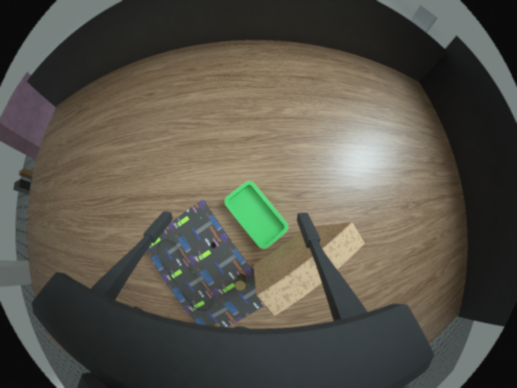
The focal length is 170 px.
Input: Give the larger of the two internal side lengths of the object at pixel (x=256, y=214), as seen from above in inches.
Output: 3.5 inches
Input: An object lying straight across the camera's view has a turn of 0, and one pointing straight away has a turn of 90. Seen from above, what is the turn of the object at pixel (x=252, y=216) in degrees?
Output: 51 degrees
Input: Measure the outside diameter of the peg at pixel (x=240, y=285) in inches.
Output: 0.5 inches
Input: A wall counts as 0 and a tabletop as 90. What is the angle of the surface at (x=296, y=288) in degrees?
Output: 90 degrees
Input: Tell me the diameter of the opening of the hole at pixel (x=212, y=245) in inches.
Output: 0.4 inches
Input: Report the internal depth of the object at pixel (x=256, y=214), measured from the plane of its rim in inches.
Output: 0.3 inches
